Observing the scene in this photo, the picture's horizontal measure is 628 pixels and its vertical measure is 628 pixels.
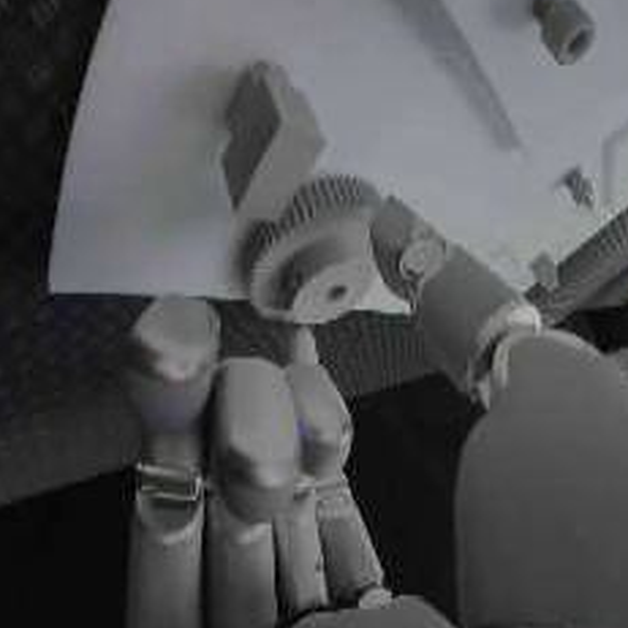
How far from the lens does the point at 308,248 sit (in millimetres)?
128

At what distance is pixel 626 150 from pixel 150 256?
0.858 ft

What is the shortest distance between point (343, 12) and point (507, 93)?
0.207 feet

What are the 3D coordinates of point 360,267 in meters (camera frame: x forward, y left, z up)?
(0.134, -0.017, 0.014)

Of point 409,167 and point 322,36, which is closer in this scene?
point 322,36

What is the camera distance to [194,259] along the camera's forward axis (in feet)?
0.44

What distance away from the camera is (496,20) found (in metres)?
0.08

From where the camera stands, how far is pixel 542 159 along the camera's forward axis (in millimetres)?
162

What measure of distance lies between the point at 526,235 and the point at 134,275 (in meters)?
0.24

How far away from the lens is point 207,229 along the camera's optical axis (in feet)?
0.41

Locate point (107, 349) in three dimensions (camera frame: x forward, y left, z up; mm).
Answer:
(153, 92, -9)

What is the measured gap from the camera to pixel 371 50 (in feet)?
0.31

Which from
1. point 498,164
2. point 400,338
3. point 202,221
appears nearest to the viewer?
point 202,221

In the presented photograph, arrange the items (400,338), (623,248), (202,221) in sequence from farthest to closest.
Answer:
(623,248)
(400,338)
(202,221)

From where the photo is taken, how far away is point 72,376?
154 mm

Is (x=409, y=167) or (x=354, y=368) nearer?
(x=409, y=167)

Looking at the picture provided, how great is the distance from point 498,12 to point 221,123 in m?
0.08

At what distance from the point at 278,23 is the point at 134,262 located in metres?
0.08

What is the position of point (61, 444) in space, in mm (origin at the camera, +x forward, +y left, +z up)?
(188, 152, -54)

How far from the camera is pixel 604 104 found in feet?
0.44

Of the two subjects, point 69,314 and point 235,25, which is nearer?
point 235,25

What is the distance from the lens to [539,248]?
0.876 feet

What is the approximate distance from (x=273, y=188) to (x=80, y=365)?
0.12 meters
